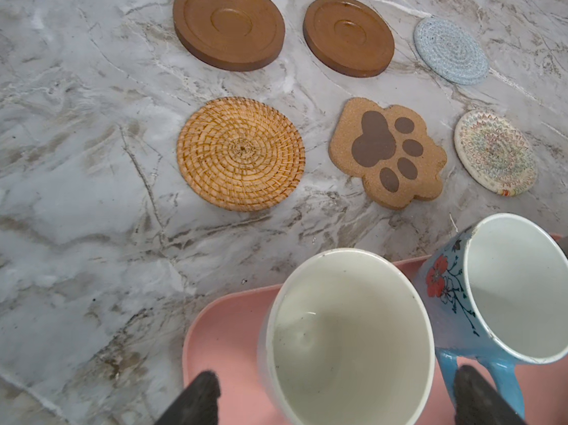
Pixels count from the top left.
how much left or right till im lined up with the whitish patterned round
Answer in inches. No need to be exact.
7 right
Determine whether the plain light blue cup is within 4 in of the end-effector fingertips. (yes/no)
no
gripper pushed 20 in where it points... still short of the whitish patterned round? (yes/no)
no
